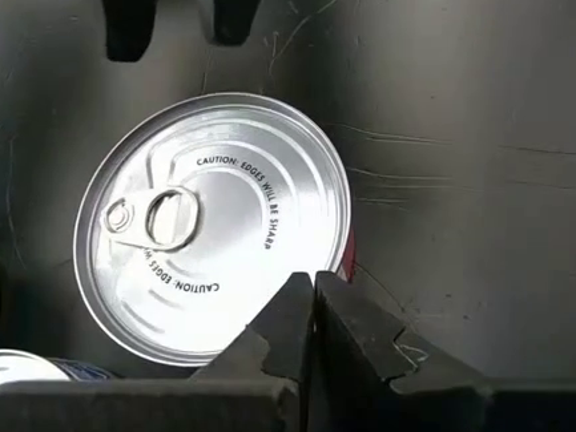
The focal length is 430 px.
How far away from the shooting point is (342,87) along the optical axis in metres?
0.17

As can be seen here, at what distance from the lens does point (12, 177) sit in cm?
19.1

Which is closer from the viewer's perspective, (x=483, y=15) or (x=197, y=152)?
(x=197, y=152)

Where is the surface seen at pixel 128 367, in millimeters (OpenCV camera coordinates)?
(-55, 53, 147)

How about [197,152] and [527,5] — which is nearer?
[197,152]

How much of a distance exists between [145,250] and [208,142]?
3.8 cm

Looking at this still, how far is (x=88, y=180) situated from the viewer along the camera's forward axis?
18.1cm

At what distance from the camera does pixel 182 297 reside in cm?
12.1

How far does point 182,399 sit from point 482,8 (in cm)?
19.3

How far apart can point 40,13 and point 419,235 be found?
23.4 cm

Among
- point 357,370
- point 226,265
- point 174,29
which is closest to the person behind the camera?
point 357,370

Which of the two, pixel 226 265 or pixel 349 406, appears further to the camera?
pixel 226 265

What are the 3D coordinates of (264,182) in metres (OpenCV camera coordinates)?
(-0.007, -0.010, 0.126)

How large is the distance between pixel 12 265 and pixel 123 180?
3.06 inches

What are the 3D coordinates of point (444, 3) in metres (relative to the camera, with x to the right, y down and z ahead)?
(0.065, -0.089, 0.180)

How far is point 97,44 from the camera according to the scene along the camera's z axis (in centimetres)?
21.3

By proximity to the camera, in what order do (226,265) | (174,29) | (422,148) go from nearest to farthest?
1. (226,265)
2. (422,148)
3. (174,29)

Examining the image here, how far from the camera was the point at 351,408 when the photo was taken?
2.92 inches

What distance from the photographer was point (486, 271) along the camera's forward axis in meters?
0.14

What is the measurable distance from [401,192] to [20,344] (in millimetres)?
152

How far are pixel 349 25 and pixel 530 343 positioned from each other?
0.460 feet

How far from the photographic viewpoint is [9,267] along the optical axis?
0.17 meters

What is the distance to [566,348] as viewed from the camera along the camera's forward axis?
0.409ft
